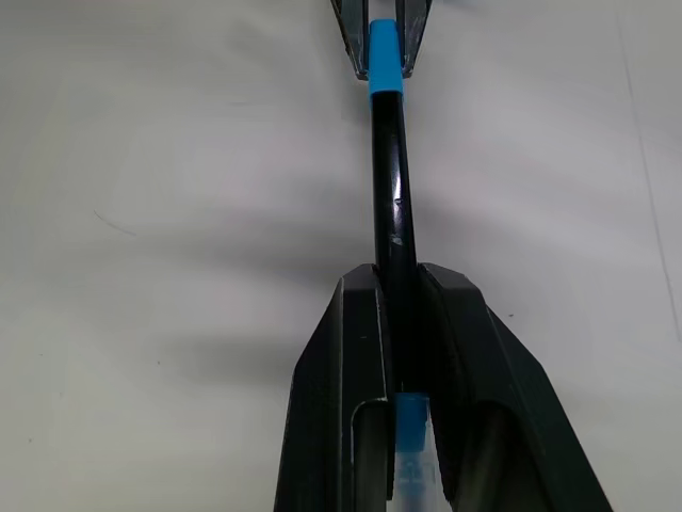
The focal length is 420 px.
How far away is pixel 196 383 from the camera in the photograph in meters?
0.145

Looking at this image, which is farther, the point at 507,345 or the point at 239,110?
the point at 239,110

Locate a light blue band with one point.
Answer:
[410, 420]

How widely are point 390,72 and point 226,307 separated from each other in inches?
3.91

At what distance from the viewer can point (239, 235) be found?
0.553ft

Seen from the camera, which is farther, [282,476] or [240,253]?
[240,253]

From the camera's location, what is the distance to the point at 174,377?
0.144 meters

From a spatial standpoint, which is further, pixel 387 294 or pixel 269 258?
pixel 269 258

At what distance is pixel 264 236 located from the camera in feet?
0.564

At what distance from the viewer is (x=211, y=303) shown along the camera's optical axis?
6.15 inches

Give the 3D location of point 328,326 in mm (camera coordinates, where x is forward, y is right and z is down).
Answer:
(71, -1, 12)

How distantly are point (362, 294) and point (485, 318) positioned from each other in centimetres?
2.1

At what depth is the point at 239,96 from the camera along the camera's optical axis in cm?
18.8

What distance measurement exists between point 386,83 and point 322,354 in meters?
0.076

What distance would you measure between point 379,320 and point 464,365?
0.59 inches

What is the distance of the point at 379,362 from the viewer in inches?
2.49

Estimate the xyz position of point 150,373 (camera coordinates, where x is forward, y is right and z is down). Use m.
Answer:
(0.142, -0.063, 0.040)

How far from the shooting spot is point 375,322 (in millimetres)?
69
